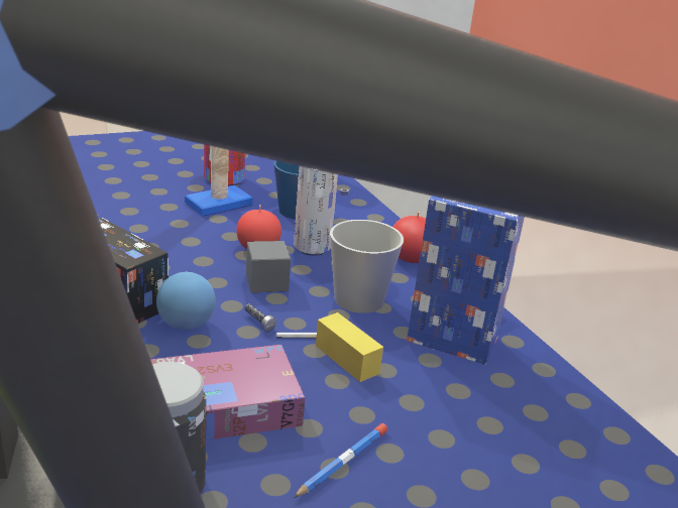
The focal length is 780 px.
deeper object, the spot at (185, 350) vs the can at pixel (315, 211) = the can at pixel (315, 211)
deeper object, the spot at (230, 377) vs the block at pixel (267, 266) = the block at pixel (267, 266)
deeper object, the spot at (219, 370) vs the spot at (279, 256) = the spot at (279, 256)
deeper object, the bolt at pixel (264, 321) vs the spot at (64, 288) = the bolt at pixel (264, 321)
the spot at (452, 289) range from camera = 34.1 inches
